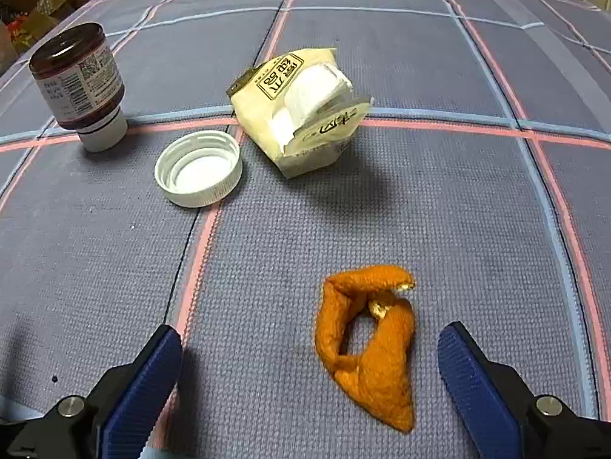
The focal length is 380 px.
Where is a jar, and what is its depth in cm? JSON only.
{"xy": [73, 68], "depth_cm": 13.9}
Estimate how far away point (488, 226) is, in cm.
14.5
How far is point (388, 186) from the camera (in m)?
0.159
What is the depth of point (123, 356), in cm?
11.9
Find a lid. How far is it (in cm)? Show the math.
Pixel: (197, 170)
Edges: (164, 190), (238, 144)
Size in pixels = √((238 - 164)² + (190 - 144)²) = 87 px
Actual size ≈ 3.9 cm
Depth = focal length · actual size / size in pixels = 380 · 3.9 / 87 = 17.0 cm
